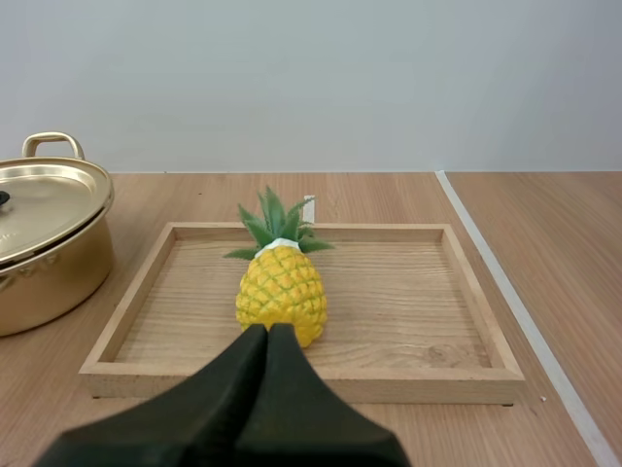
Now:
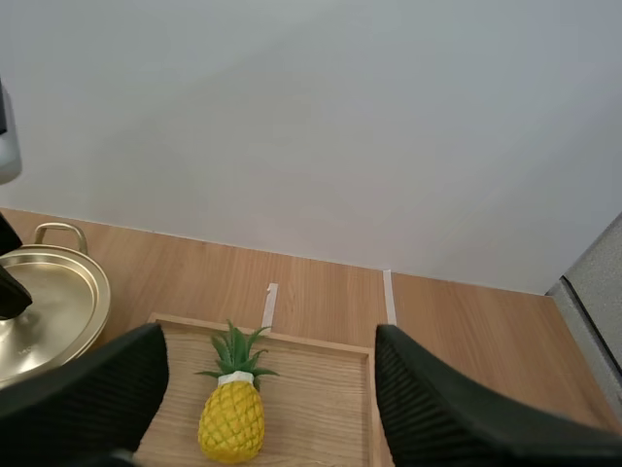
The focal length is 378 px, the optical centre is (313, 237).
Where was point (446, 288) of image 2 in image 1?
[516, 177]
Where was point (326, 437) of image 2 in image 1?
[412, 318]
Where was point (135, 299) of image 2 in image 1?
[149, 225]
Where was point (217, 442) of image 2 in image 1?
[262, 303]
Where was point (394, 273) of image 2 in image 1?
[448, 173]
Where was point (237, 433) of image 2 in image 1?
[289, 288]
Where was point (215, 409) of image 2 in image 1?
[254, 271]
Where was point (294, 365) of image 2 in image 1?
[352, 255]
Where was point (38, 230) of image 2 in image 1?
[28, 142]
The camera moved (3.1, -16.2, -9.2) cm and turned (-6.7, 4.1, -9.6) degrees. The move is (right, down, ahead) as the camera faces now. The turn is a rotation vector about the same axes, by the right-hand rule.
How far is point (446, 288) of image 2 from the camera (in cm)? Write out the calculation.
Same point in image 1: (516, 177)
Lens distortion: small
Corrected for the turn = (516, 177) rotated by (6.7, -4.1, 9.6) degrees = (497, 166)
Disparity in y = 166 − 288 = -122 px
Pixels from centre = 166 − 237 = -71 px
Depth = (focal length × move down − pixels from centre × move ahead) ÷ disparity = (378 × (-16.2) − (-71) × (-9.2)) ÷ (-122) = (-6123.6 − 653.2) ÷ (-122) = -6776.8 ÷ (-122) = 55.5 cm
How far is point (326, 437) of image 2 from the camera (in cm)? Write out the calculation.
Same point in image 1: (412, 318)
Lens distortion: small
Corrected for the turn = (412, 318) rotated by (6.7, -4.1, 9.6) degrees = (371, 285)
Disparity in y = 285 − 437 = -152 px
Pixels from centre = 285 − 237 = 48 px
Depth = (focal length × move down − pixels from centre × move ahead) ÷ disparity = (378 × (-16.2) − 48 × (-9.2)) ÷ (-152) = (-6123.6 − (-441.6)) ÷ (-152) = -5682 ÷ (-152) = 37.4 cm
